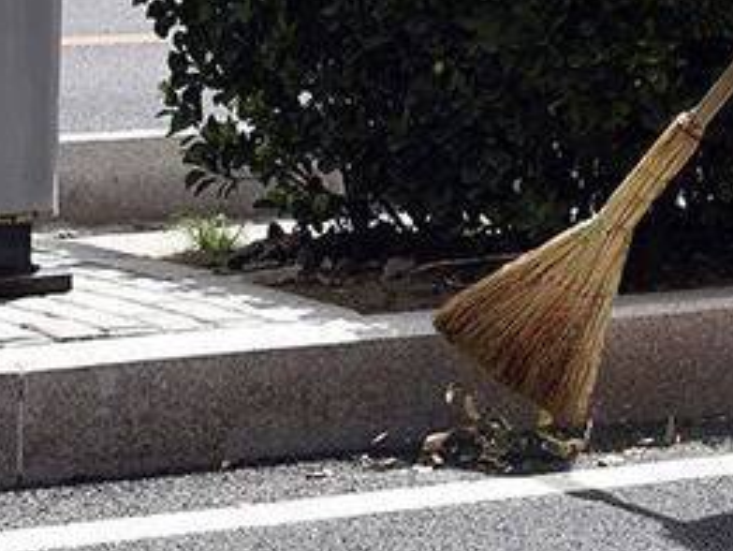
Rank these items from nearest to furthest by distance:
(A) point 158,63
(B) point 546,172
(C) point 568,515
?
(C) point 568,515, (B) point 546,172, (A) point 158,63

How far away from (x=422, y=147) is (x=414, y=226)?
12.3 inches

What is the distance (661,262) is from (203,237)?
3.87 ft

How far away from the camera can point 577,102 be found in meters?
11.9

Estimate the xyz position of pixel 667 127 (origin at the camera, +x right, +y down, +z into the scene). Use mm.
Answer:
(595, -292, 11733)

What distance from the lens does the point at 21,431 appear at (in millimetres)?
10465

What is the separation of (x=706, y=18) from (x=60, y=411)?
213 centimetres

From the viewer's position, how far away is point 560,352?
35.7 ft

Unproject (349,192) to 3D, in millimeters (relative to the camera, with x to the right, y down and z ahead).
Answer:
(-36, -175, 12568)

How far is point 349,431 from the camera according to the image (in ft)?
36.2

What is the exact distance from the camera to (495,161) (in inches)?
475

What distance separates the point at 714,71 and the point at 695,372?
884 mm

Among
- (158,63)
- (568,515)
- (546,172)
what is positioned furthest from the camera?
(158,63)

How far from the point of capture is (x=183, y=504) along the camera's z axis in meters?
10.4

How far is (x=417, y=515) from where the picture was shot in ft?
33.6

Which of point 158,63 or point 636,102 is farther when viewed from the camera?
point 158,63

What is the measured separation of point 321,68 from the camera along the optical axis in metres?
12.5

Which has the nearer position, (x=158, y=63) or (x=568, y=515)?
(x=568, y=515)

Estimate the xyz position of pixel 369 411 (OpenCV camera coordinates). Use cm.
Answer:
(1, 25, 1107)

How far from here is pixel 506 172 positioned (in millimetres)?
12091

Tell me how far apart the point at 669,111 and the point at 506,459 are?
134 cm

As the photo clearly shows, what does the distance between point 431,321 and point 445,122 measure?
1.03 metres
